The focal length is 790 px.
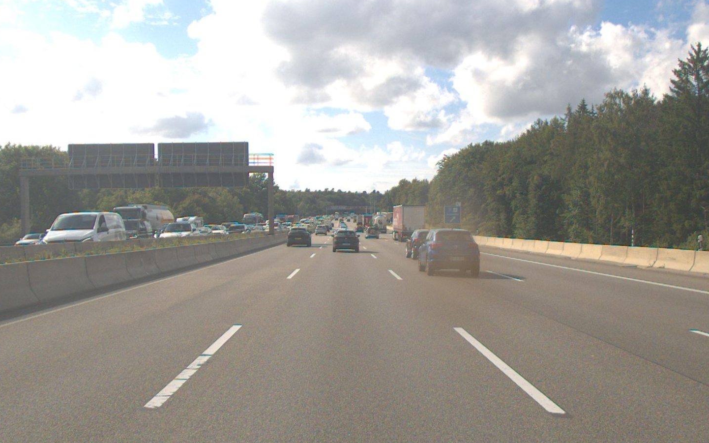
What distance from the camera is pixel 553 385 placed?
7939 mm

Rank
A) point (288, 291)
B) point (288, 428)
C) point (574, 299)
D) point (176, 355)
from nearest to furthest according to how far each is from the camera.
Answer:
point (288, 428), point (176, 355), point (574, 299), point (288, 291)

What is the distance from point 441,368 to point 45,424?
169 inches

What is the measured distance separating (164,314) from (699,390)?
928 centimetres

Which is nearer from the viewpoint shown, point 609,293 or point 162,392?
point 162,392

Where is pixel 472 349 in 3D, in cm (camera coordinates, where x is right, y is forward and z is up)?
(153, 1026, -158)

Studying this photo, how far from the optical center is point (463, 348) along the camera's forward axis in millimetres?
10375

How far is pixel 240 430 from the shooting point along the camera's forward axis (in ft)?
20.0

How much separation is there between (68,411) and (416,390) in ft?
10.5

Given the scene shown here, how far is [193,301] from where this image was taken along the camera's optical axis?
54.4 ft

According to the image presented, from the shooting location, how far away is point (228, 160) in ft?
262

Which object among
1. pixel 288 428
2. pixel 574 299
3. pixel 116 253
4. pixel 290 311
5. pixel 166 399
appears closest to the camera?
pixel 288 428

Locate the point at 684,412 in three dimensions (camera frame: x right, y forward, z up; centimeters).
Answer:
(281, 673, -155)

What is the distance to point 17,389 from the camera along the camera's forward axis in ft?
25.0

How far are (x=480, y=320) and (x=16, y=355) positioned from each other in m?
7.32

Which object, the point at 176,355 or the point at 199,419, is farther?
the point at 176,355

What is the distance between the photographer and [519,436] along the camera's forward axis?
19.2 feet

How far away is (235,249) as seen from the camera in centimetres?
4496

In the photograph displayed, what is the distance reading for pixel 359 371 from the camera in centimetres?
856

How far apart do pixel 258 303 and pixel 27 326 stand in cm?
513

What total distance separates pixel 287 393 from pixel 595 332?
6.20m

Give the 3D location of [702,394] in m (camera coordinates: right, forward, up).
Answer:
(3.30, 7.46, -1.56)

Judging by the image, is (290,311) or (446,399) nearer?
(446,399)
